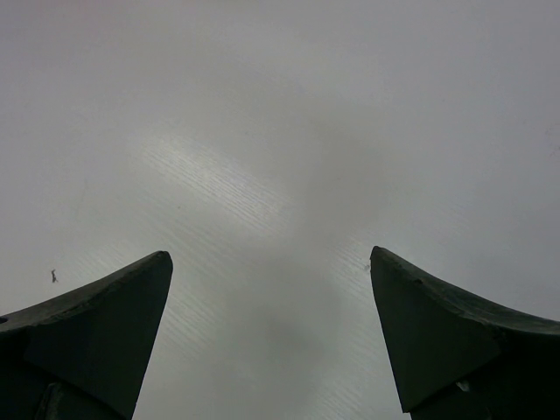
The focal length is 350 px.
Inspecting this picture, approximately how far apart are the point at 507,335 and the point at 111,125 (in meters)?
0.373

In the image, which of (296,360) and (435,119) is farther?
(435,119)

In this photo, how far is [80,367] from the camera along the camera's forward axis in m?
0.083

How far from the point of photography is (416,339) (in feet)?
0.326

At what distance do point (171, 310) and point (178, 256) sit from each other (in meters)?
0.048

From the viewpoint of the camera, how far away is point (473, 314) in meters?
0.076

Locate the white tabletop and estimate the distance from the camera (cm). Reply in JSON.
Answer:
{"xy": [262, 176], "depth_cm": 32.1}

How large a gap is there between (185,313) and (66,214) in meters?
0.155

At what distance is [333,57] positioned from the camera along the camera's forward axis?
0.334 meters

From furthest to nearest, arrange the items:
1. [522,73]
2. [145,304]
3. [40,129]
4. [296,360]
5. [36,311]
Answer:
[40,129] → [522,73] → [296,360] → [145,304] → [36,311]

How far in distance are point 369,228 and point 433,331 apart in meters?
0.219

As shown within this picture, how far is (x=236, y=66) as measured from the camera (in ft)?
1.127

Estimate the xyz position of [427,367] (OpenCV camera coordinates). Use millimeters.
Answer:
(39, 41, 92)

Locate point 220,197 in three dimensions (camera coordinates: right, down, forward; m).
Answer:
(-0.056, -0.014, 0.321)

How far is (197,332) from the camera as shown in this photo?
302 mm

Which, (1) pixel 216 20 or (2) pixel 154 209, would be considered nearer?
(2) pixel 154 209

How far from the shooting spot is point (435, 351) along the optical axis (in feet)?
0.284

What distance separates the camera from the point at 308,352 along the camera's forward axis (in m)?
0.290
